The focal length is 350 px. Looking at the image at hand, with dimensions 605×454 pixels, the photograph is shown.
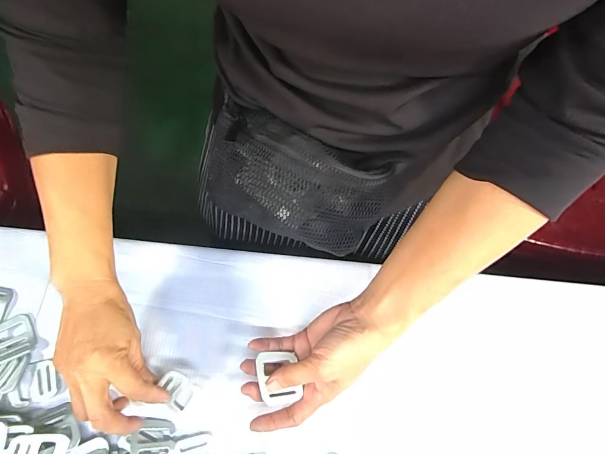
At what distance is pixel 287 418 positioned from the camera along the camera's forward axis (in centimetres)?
30.7

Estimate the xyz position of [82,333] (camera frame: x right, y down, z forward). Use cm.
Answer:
(-18.0, 8.7, 26.3)

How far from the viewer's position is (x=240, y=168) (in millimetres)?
321

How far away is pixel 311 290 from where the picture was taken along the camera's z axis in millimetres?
401

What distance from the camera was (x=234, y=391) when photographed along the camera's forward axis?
0.337 metres

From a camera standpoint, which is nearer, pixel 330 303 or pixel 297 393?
pixel 297 393

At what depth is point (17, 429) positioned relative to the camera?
10.64 inches

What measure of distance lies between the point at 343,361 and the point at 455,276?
10.9 centimetres

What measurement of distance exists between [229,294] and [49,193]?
200 millimetres

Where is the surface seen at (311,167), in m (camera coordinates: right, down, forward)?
(0.006, -0.048, 0.290)

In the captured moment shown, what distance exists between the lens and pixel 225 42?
33.2 centimetres

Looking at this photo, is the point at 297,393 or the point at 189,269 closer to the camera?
the point at 297,393

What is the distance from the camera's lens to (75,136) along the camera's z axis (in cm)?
27.4

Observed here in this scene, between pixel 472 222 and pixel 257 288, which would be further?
pixel 257 288

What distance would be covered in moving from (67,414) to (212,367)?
14.0cm

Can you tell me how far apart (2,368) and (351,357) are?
337 millimetres

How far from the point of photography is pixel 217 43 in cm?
34.2

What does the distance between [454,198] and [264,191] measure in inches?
6.10

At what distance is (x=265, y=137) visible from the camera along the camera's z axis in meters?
0.306

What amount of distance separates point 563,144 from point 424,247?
0.107 metres

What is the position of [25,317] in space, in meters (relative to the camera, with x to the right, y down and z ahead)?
(-0.297, 0.097, 0.339)
